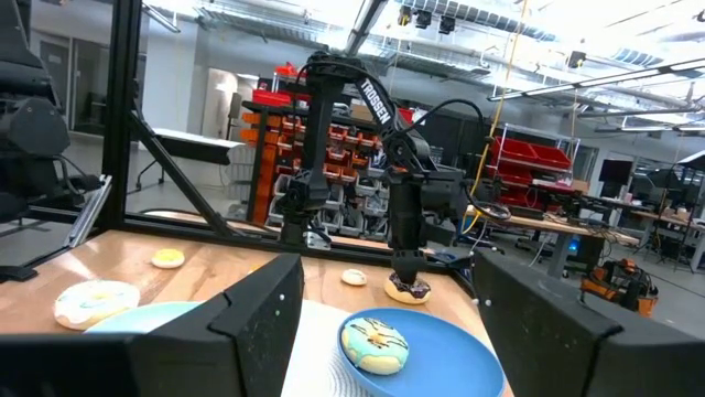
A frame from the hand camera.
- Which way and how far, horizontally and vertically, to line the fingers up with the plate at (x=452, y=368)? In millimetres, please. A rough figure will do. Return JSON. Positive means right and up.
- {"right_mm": 108, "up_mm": -286}
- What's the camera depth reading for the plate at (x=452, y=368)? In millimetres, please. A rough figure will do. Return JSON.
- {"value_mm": 429}
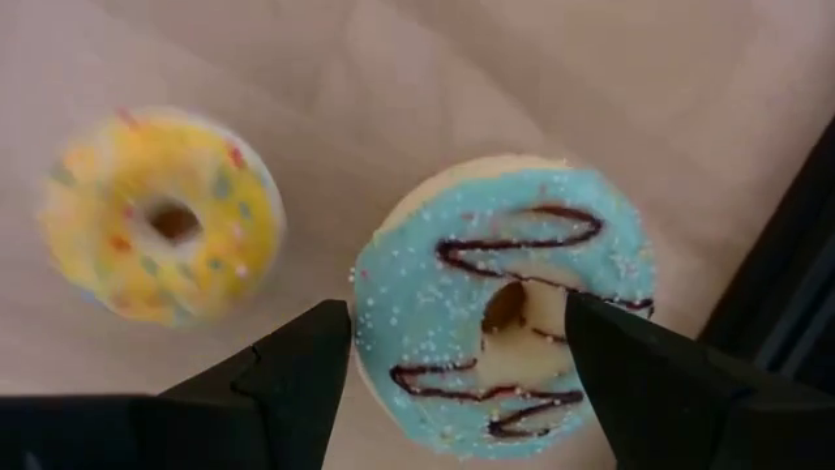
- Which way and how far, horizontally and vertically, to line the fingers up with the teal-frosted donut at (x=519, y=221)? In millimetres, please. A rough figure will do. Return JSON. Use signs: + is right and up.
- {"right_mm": 12, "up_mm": 26}
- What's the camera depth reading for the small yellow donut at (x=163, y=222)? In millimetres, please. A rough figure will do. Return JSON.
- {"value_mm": 99}
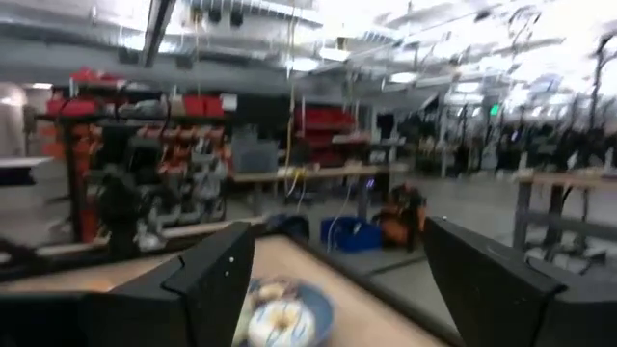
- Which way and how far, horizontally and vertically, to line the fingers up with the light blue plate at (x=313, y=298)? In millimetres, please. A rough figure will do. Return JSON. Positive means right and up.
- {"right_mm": -5, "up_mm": -278}
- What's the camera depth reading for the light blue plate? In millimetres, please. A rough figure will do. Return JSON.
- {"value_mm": 462}
